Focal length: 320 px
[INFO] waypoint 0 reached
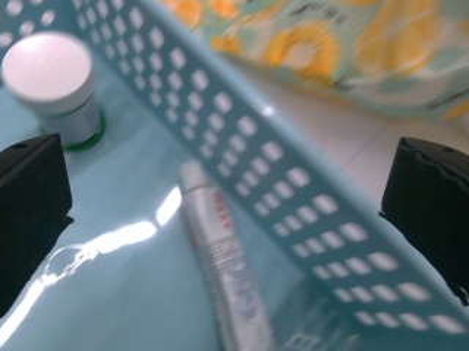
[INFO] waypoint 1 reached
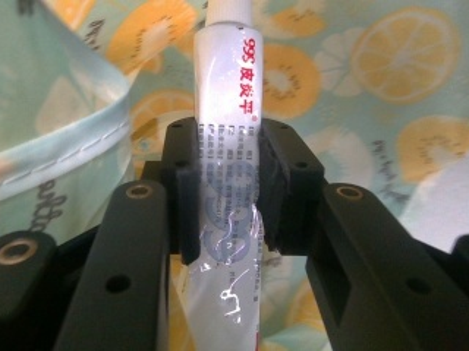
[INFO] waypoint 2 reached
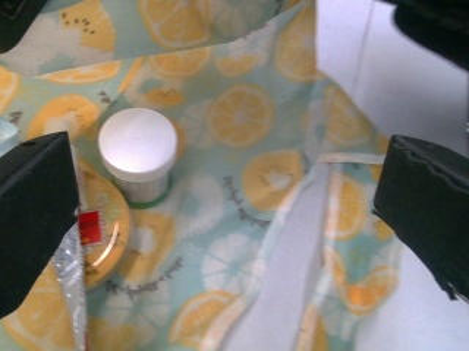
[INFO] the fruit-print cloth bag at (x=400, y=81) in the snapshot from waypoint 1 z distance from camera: 18cm
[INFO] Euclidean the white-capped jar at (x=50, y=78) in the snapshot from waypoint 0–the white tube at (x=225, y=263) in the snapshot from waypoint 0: 12cm
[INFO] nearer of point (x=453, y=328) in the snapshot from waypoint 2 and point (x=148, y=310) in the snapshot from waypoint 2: point (x=148, y=310) in the snapshot from waypoint 2
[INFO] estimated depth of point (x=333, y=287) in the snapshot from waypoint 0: 17cm
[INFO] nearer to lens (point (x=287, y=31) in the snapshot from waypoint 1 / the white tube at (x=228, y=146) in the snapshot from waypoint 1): the white tube at (x=228, y=146) in the snapshot from waypoint 1
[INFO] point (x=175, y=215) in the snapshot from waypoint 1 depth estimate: 8cm
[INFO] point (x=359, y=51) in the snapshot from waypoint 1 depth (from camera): 19cm
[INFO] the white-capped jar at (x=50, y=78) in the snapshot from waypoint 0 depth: 14cm
